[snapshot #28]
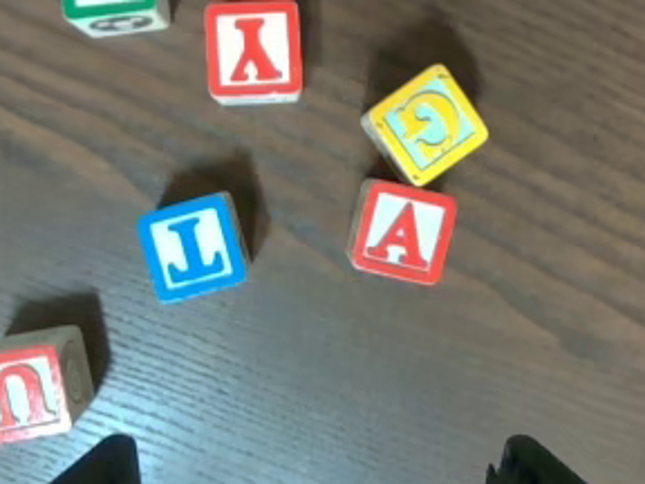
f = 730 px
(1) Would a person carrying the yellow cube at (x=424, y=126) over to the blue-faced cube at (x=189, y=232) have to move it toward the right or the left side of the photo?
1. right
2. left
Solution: 2
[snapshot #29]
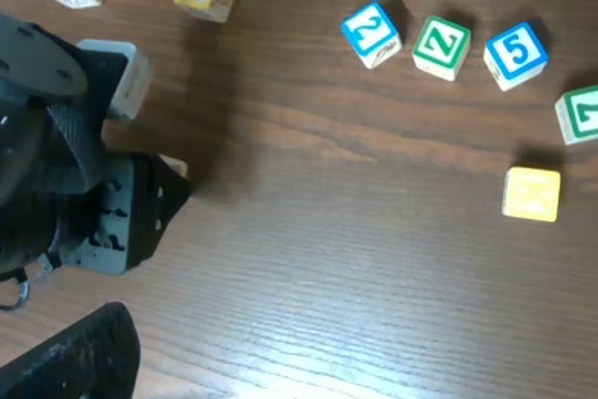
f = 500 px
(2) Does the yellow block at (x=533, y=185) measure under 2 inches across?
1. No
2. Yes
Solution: 2
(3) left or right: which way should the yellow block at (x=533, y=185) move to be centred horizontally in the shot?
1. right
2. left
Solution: 2
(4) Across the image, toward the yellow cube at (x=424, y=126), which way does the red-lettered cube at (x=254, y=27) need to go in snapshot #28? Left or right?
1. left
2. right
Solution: 2
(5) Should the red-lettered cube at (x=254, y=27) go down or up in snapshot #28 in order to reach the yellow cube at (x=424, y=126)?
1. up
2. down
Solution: 2
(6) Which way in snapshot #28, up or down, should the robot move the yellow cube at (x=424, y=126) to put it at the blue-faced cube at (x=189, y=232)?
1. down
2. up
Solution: 1
